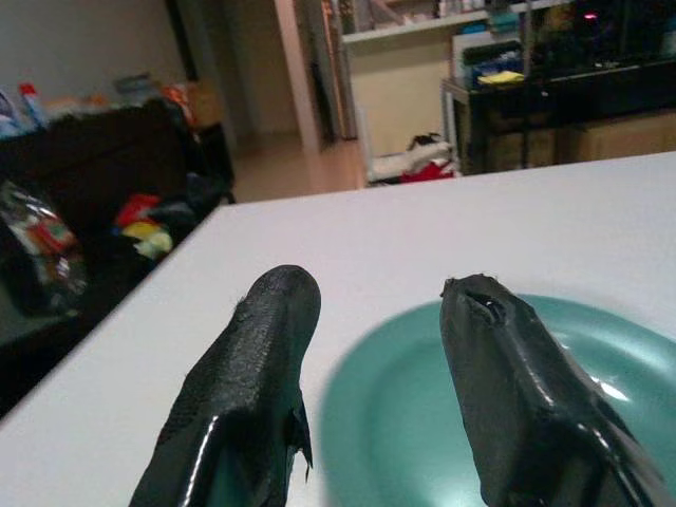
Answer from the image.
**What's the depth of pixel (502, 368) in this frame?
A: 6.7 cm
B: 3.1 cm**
A

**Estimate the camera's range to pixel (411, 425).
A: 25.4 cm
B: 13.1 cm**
A

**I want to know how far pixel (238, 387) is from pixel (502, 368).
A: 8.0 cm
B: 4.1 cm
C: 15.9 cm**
B

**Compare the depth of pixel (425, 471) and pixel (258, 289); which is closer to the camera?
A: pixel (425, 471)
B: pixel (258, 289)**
B

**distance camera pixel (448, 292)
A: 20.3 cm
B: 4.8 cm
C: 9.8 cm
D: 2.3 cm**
C

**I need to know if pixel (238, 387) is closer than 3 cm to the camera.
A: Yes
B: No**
B

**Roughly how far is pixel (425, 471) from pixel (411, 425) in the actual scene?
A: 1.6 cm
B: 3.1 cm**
B

